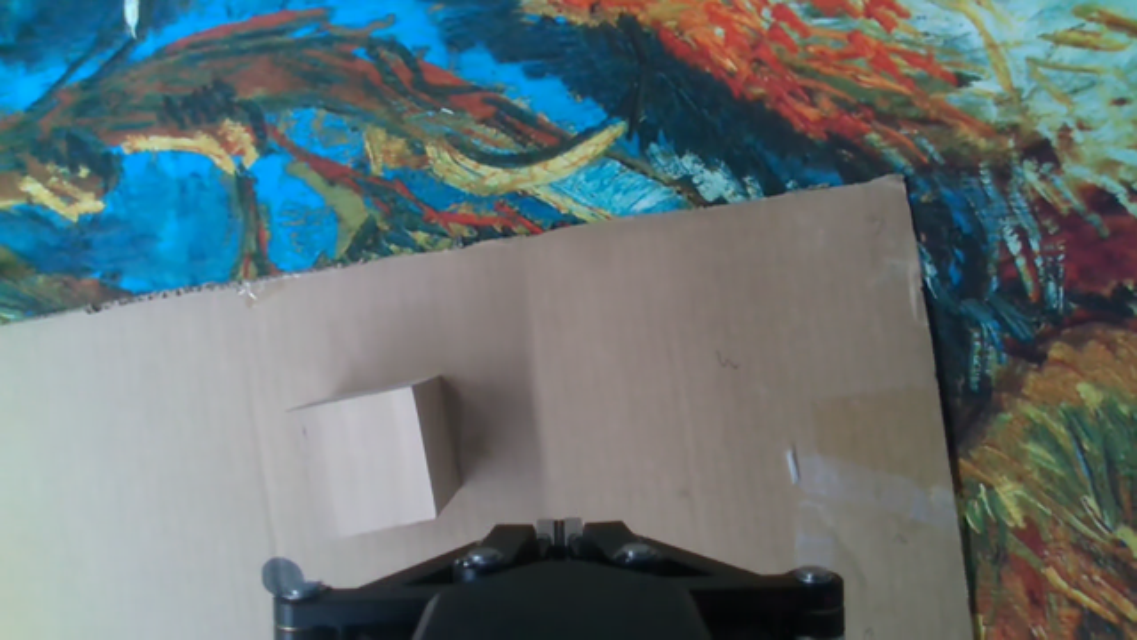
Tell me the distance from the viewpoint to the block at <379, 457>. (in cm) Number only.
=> 35.8
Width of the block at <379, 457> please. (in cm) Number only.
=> 6.7
